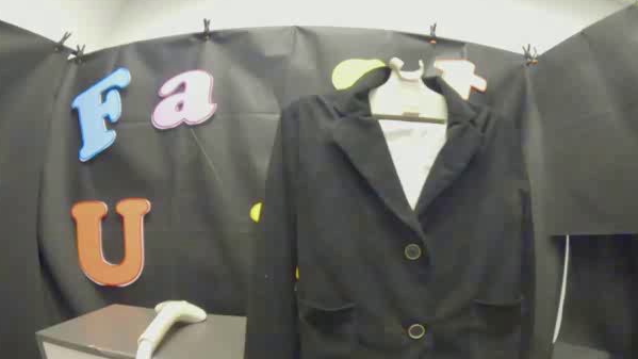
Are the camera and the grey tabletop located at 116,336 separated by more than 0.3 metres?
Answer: yes
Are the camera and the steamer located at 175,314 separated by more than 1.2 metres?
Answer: no
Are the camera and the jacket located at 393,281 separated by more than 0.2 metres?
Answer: yes
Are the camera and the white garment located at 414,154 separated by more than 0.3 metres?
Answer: yes
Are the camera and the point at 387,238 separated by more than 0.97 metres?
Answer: no
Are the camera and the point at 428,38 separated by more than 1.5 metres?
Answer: no
